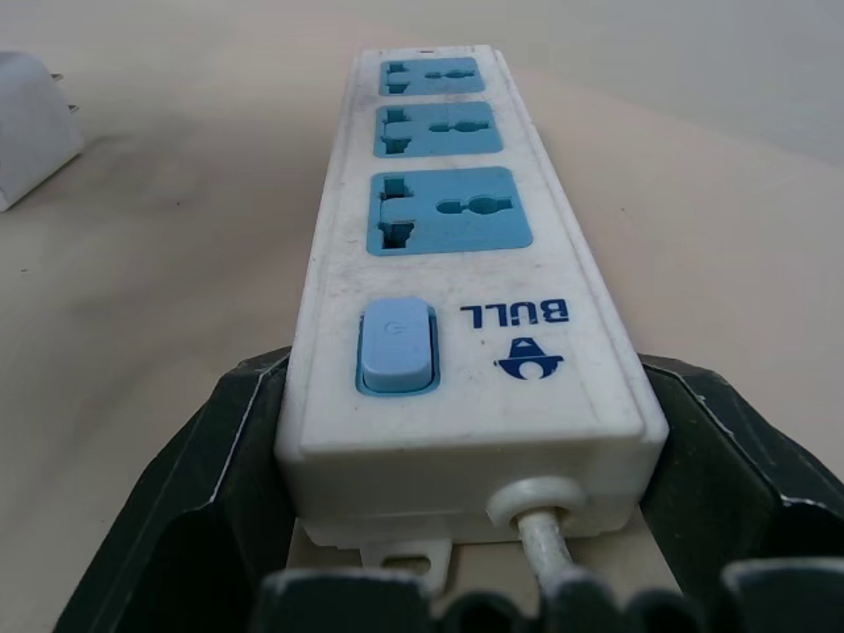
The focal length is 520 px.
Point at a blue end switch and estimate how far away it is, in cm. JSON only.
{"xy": [397, 342], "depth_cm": 7.7}
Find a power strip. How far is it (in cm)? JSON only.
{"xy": [467, 394], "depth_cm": 7.3}
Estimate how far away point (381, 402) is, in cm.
7.3
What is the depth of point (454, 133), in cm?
13.5
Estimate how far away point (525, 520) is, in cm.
7.6
